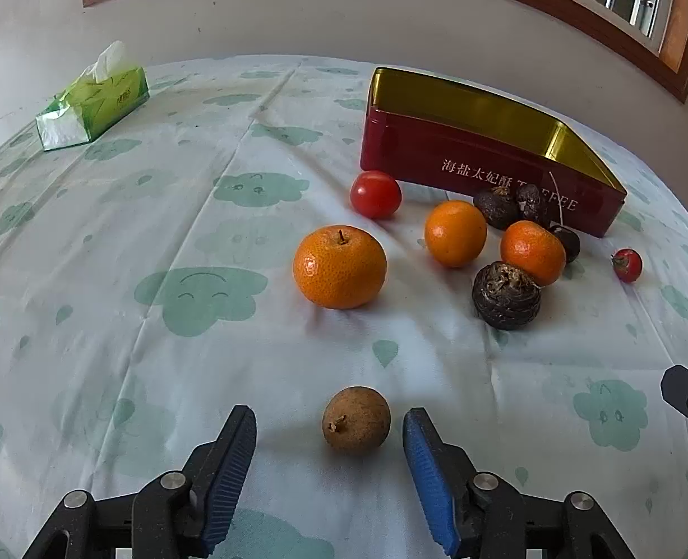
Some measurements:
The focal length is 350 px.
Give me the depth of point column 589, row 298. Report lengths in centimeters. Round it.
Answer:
19
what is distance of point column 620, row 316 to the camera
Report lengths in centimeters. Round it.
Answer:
19
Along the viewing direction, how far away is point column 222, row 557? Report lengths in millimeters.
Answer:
85
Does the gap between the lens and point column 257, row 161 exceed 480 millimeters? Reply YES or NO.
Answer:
NO
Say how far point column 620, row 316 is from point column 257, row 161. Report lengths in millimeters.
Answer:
295
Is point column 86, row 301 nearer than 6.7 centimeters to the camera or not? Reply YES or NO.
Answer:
NO
